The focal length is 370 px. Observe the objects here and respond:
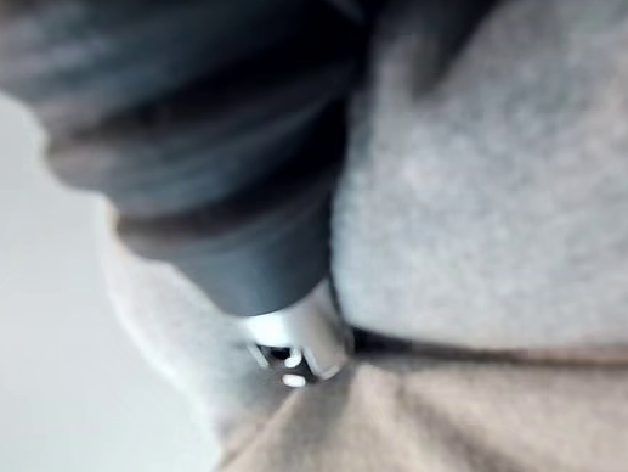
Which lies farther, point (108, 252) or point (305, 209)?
point (108, 252)

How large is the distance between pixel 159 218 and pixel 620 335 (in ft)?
0.270

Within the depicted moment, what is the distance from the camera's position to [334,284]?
0.086 m

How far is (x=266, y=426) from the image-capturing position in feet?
0.331

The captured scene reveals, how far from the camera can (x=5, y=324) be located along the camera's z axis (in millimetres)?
495

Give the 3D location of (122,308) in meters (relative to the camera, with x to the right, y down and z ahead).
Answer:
(-0.054, 0.020, 0.104)

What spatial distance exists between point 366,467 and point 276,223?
6.2cm

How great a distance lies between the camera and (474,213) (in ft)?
0.203

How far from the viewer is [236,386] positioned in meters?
0.106

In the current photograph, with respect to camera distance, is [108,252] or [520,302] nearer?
[520,302]

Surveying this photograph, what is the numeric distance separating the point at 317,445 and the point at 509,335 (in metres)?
0.054

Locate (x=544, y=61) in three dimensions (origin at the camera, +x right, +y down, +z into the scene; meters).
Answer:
(0.033, -0.025, 0.052)

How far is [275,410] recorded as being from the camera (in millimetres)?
106

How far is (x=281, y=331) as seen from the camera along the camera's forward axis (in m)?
0.086

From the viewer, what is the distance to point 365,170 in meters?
0.069

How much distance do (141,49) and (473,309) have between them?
6.9 cm

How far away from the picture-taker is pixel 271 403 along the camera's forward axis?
0.350 feet

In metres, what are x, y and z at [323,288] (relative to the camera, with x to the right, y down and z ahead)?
(0.002, 0.012, 0.084)

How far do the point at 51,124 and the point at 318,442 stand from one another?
0.087 metres

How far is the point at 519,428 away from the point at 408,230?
45mm

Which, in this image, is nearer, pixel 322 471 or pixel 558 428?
pixel 558 428
